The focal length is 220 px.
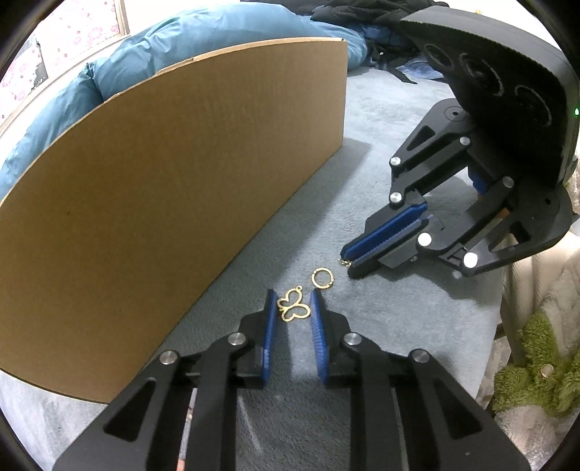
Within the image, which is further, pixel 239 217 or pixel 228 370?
pixel 239 217

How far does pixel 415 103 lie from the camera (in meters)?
0.308

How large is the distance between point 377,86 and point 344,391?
53.0cm

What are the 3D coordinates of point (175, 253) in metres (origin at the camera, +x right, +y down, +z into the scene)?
(-0.051, 0.004, 0.090)

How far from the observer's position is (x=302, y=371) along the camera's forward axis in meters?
0.091

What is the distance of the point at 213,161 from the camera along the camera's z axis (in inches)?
3.34

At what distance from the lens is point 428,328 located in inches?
3.74

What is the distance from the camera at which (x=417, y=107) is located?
29.5 cm

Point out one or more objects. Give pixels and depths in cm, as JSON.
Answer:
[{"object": "butterfly", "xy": [293, 307], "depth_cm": 11.1}]

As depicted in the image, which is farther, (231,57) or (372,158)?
(372,158)

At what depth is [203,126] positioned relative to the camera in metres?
0.072

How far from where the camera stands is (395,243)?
4.04 inches

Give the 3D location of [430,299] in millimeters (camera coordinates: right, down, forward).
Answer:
(78, 31, 105)

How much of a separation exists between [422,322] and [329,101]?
0.521 ft

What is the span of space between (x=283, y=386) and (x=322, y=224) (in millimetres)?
99

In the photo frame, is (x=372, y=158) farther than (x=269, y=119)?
Yes

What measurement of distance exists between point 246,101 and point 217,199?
4.7cm

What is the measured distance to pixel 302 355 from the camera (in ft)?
0.315
